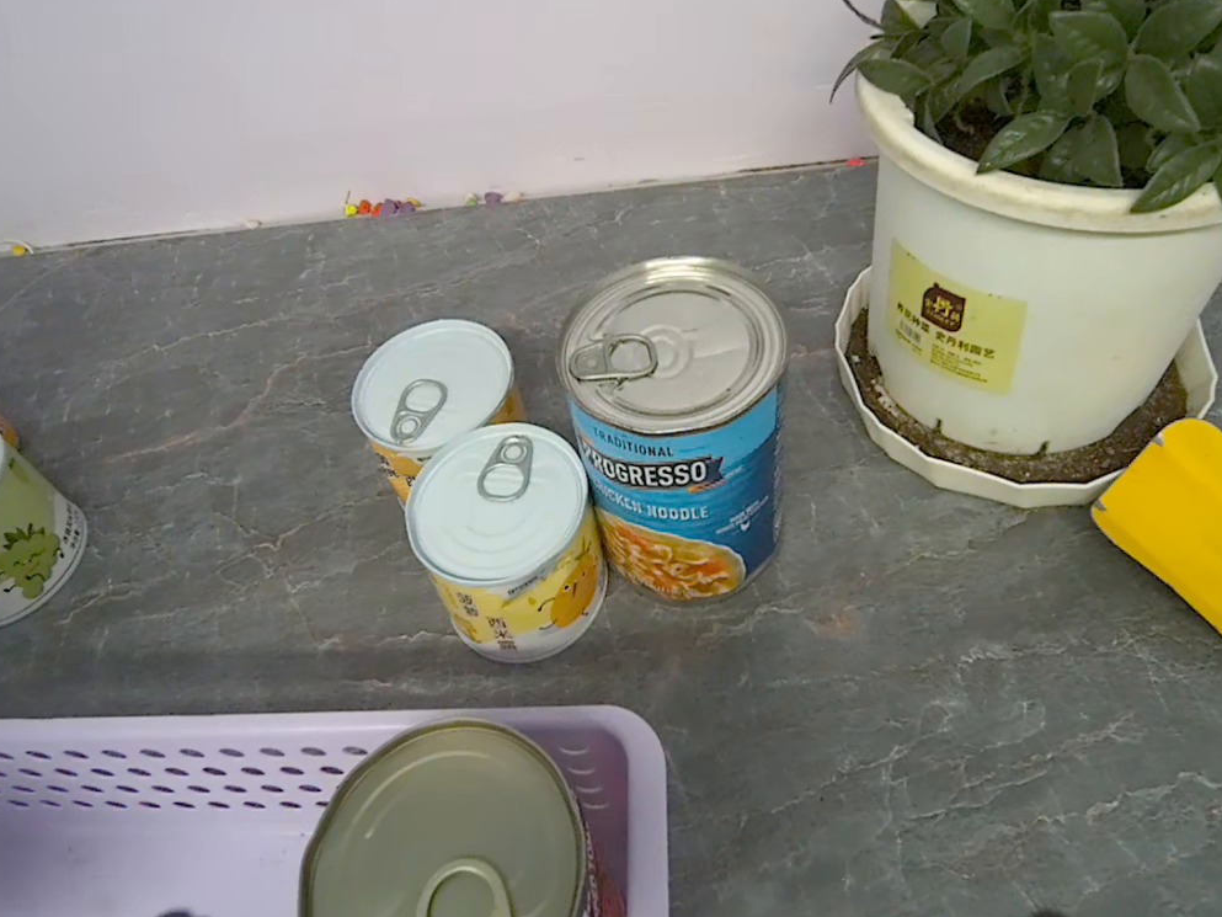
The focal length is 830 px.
Does the blue-labelled silver-topped can at pixel <672, 344> have a width larger than 10cm? True or false? Answer: False
From the camera, how far is the blue-labelled silver-topped can at pixel <672, 344>? Answer: 30.8cm
